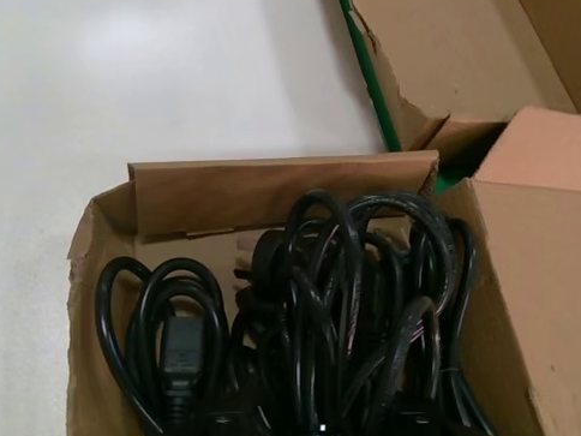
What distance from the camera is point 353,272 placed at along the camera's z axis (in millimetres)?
204

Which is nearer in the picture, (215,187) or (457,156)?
(215,187)

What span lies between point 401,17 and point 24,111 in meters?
0.293

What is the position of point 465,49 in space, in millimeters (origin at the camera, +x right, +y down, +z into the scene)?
(144, -139, 388)

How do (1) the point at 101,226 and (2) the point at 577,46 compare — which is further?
(2) the point at 577,46

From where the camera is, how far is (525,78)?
0.392 metres

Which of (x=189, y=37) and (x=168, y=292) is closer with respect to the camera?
(x=168, y=292)

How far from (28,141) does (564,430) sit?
34.0cm

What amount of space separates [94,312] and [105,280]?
0.61 inches

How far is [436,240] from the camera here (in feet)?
0.773

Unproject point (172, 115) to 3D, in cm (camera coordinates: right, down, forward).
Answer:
(-8.0, -6.9, 31.5)

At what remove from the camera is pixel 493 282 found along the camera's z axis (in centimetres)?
26.3

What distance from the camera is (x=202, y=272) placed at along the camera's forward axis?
0.804ft

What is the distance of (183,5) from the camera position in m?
0.355

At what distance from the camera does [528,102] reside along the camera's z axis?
15.02 inches

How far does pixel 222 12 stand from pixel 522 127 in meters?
0.231

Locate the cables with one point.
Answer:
(342,286)

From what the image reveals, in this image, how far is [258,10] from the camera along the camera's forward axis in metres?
0.368
